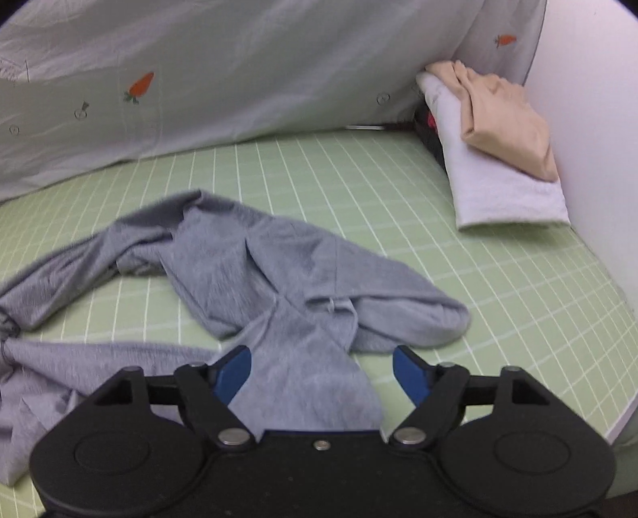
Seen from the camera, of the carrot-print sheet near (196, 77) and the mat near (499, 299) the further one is the carrot-print sheet.
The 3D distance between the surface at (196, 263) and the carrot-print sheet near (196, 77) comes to 32 cm.
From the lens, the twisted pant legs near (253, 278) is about 29 cm away.
